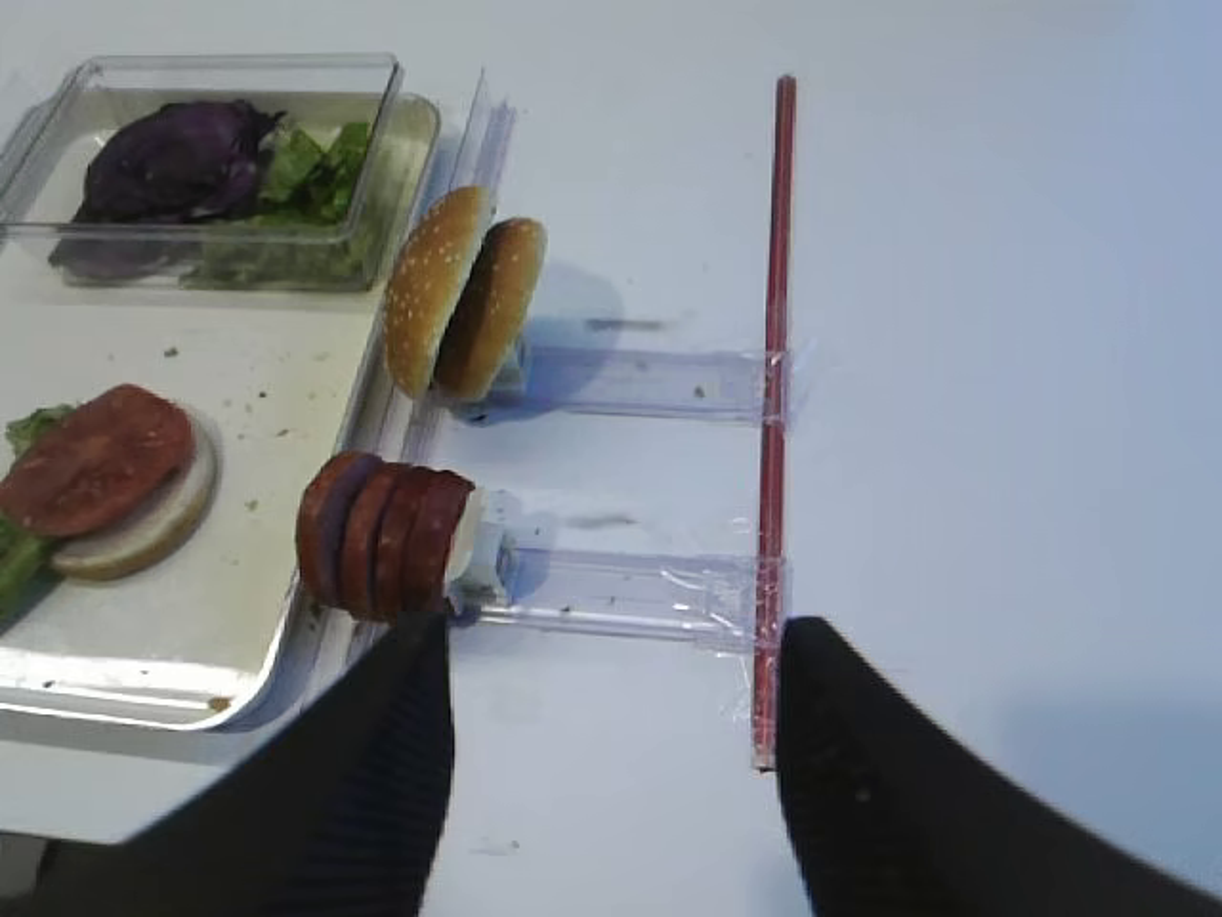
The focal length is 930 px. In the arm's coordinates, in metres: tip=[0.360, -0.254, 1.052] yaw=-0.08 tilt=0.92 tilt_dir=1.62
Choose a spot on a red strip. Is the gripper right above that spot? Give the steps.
Red strip: pixel (770, 597)
Where the gripper would land: (725, 877)
Gap right in the image: about 0.025 m
Gap up in the image: about 0.105 m
Image right, in the arm's axes = (cos(yaw), sin(yaw)) = (cos(-0.08), sin(-0.08)) = (0.997, -0.080)
Image up, in the arm's axes = (-sin(yaw), cos(yaw)) = (0.080, 0.997)
Move = gap right * image right + gap up * image up = 0.025 * (0.997, -0.080) + 0.105 * (0.080, 0.997) = (0.033, 0.103) m
Goal = tip + move = (0.360, -0.254) + (0.033, 0.103) = (0.393, -0.151) m
Length of the move = sqrt(0.033^2 + 0.103^2) = 0.108 m
Lined up (within 0.02 m)? 0.108 >= 0.02, so no
